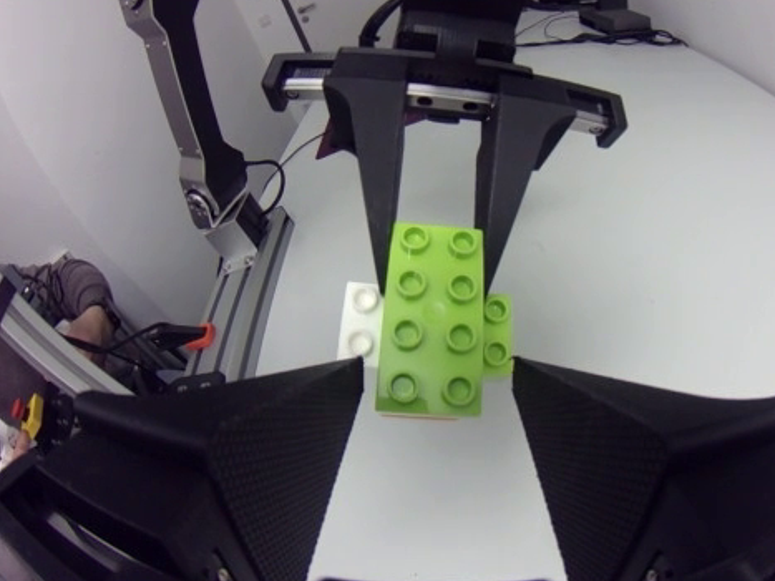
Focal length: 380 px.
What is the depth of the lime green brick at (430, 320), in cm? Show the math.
True span ≈ 3.0 cm
Opposite edges: (384, 317), (483, 325)
Apparent span = √((483 − 384)² + (325 − 317)²) = 99 px
Distance = focal length × true span ÷ apparent span = 380 × 3.0 ÷ 99 = 11.5 cm
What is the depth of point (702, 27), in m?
0.56
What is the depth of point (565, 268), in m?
0.34
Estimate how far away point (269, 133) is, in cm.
222.2
